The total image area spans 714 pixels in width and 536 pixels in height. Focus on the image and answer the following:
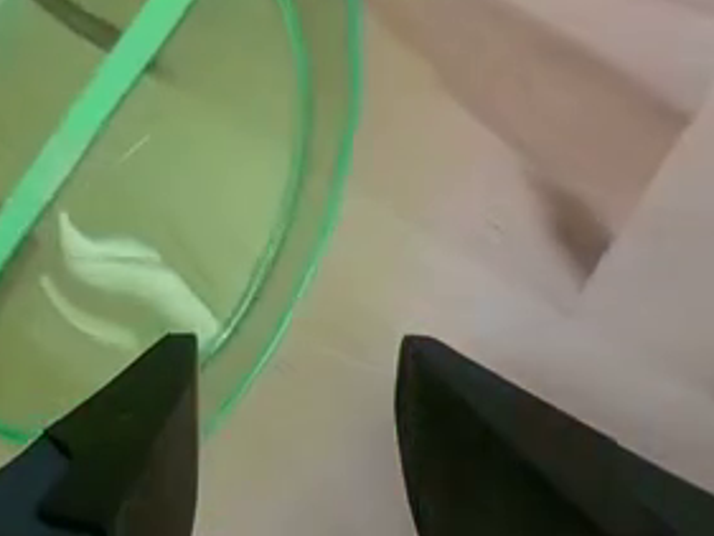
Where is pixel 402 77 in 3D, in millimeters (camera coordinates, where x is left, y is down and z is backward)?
(-7, -33, -146)

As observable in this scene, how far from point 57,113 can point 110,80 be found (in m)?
0.018

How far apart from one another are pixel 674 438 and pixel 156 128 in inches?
4.34

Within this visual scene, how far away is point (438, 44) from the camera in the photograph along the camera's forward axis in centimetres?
14.5

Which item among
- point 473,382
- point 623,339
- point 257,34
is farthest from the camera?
point 257,34

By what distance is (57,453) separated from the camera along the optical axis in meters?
0.069

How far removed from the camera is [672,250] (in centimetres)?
12.6

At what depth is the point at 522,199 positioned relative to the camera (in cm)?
13.4

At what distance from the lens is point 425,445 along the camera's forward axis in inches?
3.66

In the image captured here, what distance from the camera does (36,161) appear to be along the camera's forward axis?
0.186 metres

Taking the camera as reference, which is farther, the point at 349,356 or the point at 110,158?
the point at 110,158

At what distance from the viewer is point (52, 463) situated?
0.218ft

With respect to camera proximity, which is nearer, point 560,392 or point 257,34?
point 560,392

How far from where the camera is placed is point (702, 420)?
0.395 ft

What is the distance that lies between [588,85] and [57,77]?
122mm

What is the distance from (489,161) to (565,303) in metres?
0.025

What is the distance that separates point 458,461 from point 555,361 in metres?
0.048

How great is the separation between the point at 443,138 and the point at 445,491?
0.227 feet

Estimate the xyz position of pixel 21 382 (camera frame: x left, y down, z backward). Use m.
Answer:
(0.074, 0.026, -0.172)

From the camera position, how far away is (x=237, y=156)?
15.8 cm

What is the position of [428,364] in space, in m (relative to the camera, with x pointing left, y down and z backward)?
(-0.007, 0.011, -0.097)

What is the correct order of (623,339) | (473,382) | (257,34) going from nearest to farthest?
(473,382) → (623,339) → (257,34)

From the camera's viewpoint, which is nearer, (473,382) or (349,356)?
(473,382)
